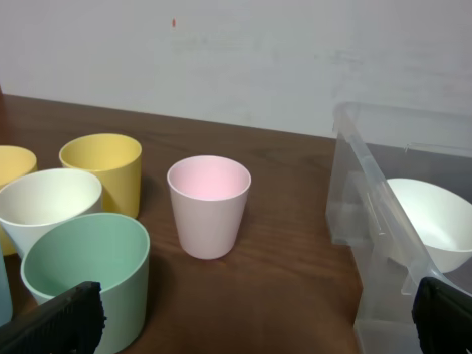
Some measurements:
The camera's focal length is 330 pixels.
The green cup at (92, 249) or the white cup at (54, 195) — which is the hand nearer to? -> the green cup
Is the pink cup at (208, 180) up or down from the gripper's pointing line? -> down
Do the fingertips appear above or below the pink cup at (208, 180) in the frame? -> below
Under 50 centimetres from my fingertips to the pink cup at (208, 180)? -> yes
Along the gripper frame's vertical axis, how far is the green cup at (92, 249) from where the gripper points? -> down: 8.7 centimetres
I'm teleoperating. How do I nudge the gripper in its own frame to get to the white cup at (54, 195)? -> left: 17.8 centimetres, down: 6.7 centimetres, forward: 18.5 centimetres
